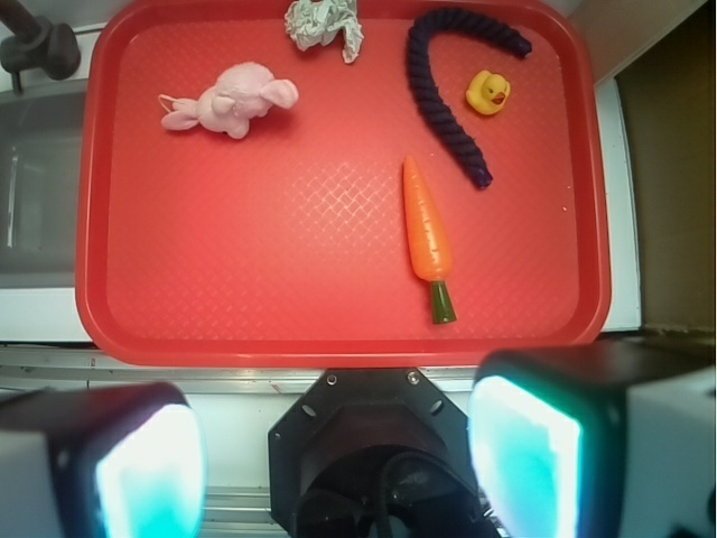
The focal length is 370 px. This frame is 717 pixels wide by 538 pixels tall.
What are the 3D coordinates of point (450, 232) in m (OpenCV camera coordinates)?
(0.087, -0.033, 0.291)

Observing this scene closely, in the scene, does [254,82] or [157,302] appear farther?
[157,302]

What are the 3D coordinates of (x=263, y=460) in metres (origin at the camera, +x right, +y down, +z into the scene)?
(-0.060, 0.144, 0.283)

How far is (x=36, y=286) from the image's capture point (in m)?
0.29

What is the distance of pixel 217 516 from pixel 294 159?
0.29 m

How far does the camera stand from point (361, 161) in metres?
0.29

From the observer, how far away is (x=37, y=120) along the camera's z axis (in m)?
0.29

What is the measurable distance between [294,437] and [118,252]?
7.73 inches

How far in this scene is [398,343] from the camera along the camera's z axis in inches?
11.10

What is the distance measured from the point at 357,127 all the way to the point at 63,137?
24.8 cm

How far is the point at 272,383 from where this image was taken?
28.5 cm

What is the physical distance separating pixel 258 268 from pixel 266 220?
38 millimetres

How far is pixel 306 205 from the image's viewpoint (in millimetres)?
290

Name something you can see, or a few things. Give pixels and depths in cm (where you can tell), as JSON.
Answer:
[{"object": "orange toy carrot", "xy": [426, 235], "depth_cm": 26.9}, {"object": "crumpled whitish cloth", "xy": [325, 21], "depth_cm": 27.1}, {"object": "tray", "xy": [281, 281], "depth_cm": 28.6}, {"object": "pink plush animal", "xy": [231, 102], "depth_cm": 25.7}, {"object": "duck", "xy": [487, 93], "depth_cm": 27.8}, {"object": "rope", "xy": [428, 103]}]

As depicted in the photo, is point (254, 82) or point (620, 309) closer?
point (254, 82)

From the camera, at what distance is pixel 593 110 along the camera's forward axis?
0.930ft

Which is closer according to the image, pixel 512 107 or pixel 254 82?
pixel 254 82

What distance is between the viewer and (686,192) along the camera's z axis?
25.6 cm
